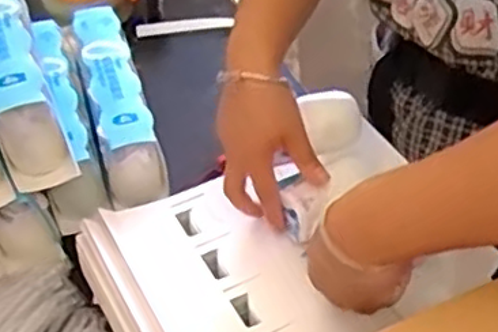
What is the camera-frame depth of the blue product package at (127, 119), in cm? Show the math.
Opposite edges: (96, 7), (142, 205)
Physical size parallel to the image plane ≈ 23.4 cm
Size in pixels = √((142 − 96)² + (205 − 7)²) = 203 px
Focal length ≈ 780 px
Depth = focal length × physical size ÷ size in pixels = 780 × 23.4 ÷ 203 = 89.9 cm
